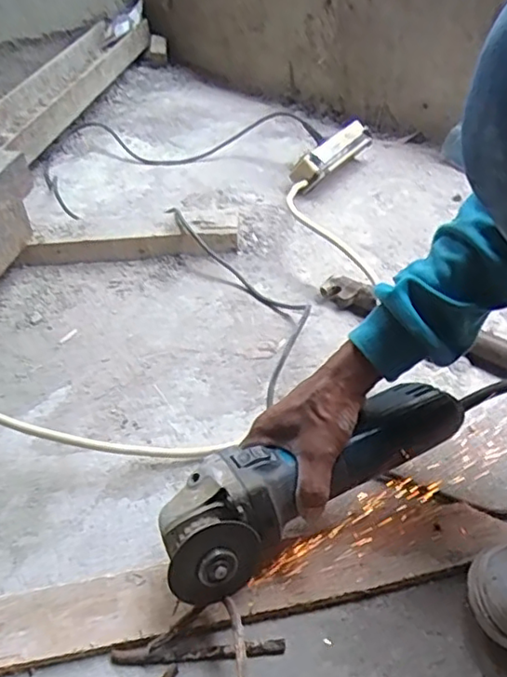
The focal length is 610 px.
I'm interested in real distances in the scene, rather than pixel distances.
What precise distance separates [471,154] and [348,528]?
310 mm

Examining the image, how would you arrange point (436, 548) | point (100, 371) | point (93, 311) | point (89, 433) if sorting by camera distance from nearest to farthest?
1. point (436, 548)
2. point (89, 433)
3. point (100, 371)
4. point (93, 311)

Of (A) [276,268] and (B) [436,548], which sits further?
(A) [276,268]

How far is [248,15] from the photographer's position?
131.0 centimetres

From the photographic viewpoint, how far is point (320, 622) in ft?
1.520

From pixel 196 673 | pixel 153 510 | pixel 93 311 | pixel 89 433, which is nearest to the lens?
pixel 196 673

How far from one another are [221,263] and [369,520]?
0.459 meters

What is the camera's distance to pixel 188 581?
41.9 centimetres

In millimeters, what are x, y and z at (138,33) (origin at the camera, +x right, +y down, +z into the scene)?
(-271, -711, 1464)

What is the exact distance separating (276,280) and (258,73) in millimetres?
705

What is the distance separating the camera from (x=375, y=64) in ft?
3.545

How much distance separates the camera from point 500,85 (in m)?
0.245

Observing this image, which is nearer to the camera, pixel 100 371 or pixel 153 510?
pixel 153 510

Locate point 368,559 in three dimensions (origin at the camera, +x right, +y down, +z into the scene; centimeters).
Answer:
(9.3, 17.9, 48.7)

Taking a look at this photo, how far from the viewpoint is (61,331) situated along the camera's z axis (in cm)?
75.6

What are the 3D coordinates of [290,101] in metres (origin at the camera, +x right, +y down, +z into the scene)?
(0.074, -0.475, 1.258)

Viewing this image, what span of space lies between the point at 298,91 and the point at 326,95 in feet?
0.224

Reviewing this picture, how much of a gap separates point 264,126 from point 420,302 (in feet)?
2.511

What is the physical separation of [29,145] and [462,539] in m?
0.924

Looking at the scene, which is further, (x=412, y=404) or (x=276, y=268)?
(x=276, y=268)

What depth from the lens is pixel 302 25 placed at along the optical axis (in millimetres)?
1168

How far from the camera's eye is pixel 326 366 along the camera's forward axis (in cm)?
47.3

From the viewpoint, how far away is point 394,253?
828 millimetres
